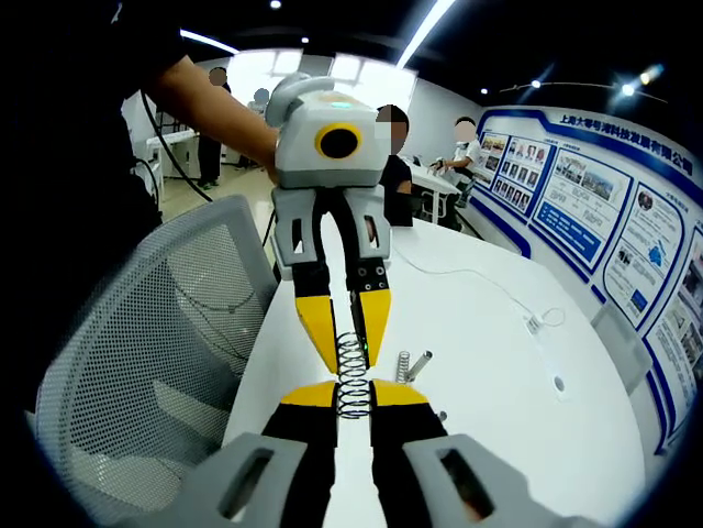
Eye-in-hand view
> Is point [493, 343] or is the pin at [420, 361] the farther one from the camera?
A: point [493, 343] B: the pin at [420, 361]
A
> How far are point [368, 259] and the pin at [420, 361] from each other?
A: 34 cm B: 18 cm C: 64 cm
B
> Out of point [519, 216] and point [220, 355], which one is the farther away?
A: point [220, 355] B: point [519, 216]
B
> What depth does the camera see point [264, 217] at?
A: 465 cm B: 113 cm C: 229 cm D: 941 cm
C
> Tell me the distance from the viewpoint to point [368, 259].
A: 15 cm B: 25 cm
A
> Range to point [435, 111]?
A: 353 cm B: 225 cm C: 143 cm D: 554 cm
A
